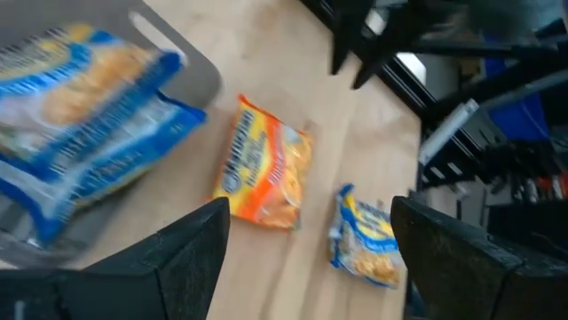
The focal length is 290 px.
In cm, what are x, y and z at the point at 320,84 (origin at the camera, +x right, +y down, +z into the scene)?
(5.5, -12.5, 46.2)

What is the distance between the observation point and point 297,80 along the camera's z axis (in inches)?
17.03

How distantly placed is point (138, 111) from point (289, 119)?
220 millimetres

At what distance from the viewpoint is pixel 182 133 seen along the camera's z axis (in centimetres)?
23.3

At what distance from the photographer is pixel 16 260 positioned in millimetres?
201

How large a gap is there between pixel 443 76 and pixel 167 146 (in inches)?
126.10

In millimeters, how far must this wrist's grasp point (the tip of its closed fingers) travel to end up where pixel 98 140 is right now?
163

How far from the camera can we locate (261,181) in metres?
0.31

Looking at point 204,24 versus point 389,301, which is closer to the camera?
point 204,24

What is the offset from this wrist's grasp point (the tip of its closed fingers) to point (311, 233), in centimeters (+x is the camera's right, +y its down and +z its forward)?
(2.2, 7.1, 25.8)

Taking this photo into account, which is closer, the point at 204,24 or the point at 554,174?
the point at 204,24

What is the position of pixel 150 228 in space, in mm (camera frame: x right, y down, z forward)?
(-125, 60, 263)

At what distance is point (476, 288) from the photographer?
0.07 metres

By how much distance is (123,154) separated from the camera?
20.5 cm

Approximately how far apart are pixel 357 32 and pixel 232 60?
0.19 m

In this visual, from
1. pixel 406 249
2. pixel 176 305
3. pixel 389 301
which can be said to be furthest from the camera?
pixel 389 301

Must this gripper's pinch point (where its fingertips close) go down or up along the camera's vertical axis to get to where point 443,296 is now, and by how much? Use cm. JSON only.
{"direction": "down", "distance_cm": 1.8}

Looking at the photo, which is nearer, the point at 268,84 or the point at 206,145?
the point at 206,145

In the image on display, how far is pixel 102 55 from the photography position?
0.20 meters

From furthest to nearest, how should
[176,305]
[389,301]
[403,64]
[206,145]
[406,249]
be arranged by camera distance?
[403,64], [389,301], [206,145], [406,249], [176,305]

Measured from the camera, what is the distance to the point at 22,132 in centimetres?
16.1

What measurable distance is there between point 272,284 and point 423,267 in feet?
0.84

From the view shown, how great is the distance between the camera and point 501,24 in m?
0.15

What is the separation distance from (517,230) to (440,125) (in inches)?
88.55

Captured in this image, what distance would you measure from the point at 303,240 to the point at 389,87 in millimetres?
387

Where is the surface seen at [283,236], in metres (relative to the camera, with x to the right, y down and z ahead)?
(-0.003, 0.088, 0.342)

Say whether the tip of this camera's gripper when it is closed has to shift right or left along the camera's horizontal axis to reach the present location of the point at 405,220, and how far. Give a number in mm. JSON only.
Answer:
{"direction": "right", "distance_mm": 30}
